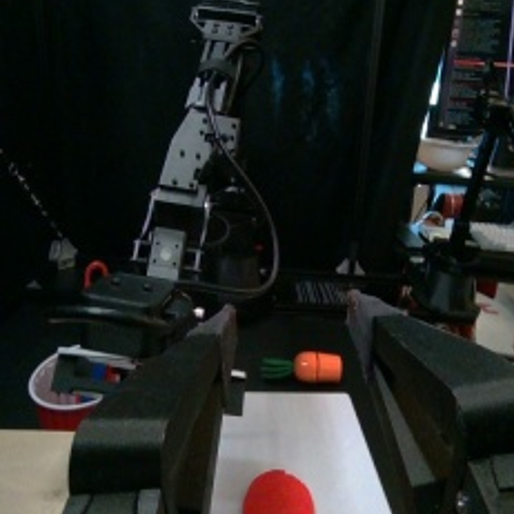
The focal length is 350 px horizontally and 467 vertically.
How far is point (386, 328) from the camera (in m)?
0.108
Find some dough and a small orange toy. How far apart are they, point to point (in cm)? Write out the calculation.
Dough: at (279, 506), depth ~ 35.3 cm
Small orange toy: at (314, 368), depth ~ 52.8 cm
Difference in the image plane ~ 8.3 cm
Depth difference = 52.8 - 35.3 = 17.5 cm
Distance = sqrt(difference in the image plane**2 + depth difference**2) = sqrt(8.3**2 + 17.5**2) = 19.4 cm
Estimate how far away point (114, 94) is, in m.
0.809
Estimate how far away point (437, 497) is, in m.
0.099
